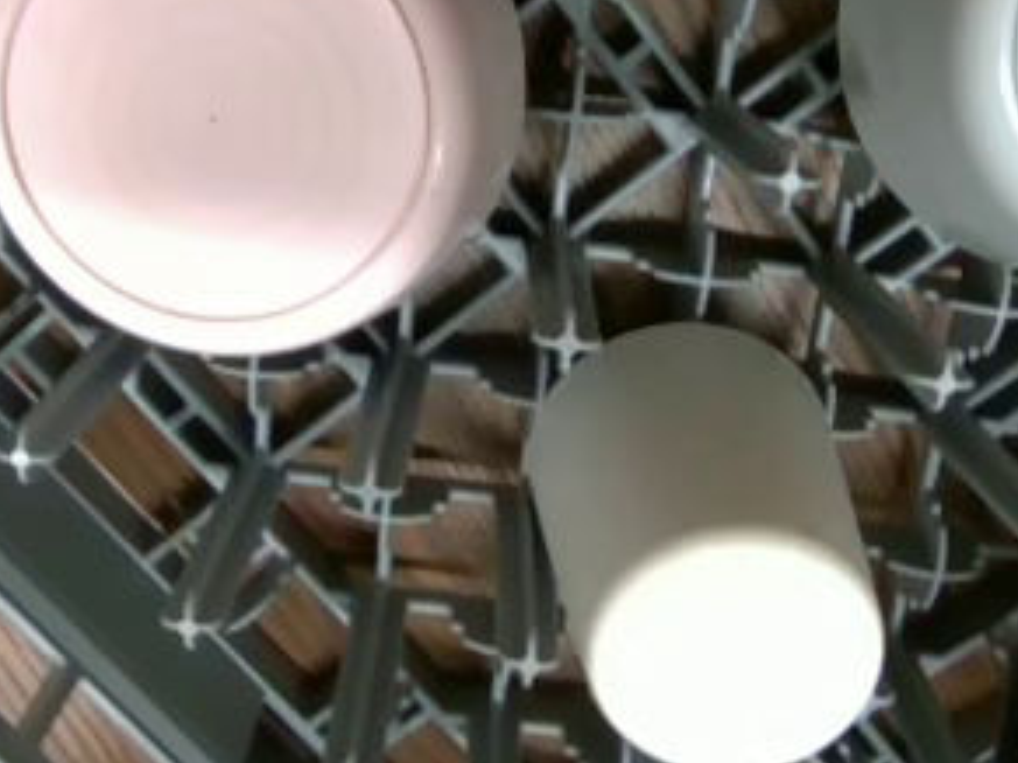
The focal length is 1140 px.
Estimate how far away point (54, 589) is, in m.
0.29
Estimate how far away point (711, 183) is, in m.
0.29
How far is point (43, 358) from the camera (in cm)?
31.2
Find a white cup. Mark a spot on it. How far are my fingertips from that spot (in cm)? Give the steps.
Where the fingertips would meet: pixel (451, 681), depth ~ 9.5 cm
White cup: pixel (694, 509), depth ~ 21.3 cm
Forward = object depth - fingertip depth = 21.3 - 9.5 = 11.8 cm
Right of the fingertips ~ 4.4 cm
Down from the fingertips ~ 0.9 cm
Straight-line distance = sqrt(forward**2 + right**2 + down**2) = sqrt(11.8**2 + 4.4**2 + 0.9**2) = 12.6 cm
